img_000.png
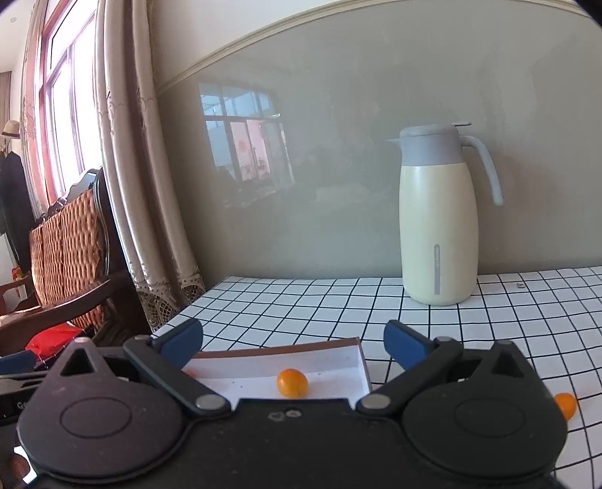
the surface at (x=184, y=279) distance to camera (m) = 0.674
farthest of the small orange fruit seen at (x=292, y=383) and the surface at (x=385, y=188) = surface at (x=385, y=188)
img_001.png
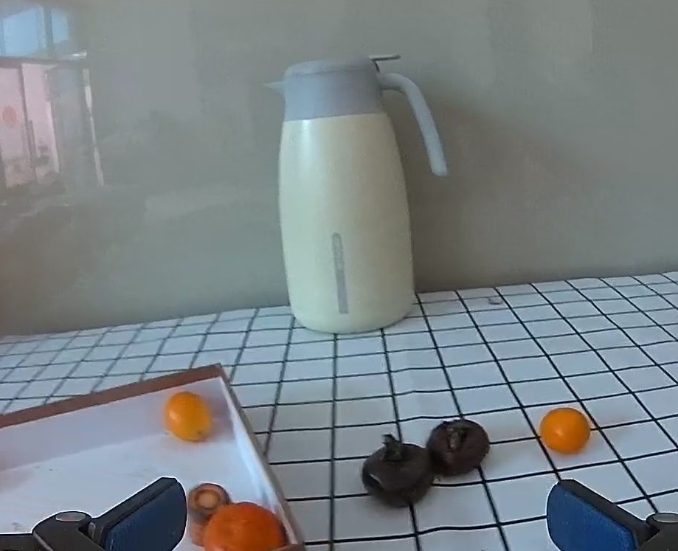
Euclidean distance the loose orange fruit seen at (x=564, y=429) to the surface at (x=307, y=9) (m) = 0.506
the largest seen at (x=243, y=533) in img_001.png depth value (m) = 0.237
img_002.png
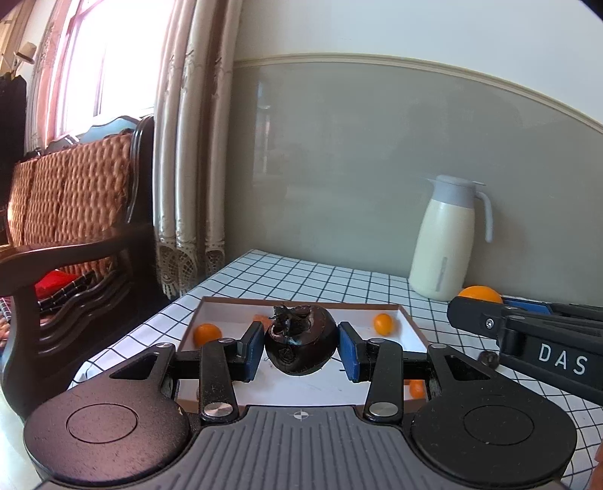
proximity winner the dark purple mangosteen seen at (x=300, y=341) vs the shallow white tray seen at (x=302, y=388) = dark purple mangosteen
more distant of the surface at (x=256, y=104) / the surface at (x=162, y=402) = surface at (x=256, y=104)
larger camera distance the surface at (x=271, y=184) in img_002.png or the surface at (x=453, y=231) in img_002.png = surface at (x=271, y=184) in img_002.png
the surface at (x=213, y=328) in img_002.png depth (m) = 0.365
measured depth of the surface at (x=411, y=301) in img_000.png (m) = 0.425
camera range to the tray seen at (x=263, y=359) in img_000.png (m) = 0.318
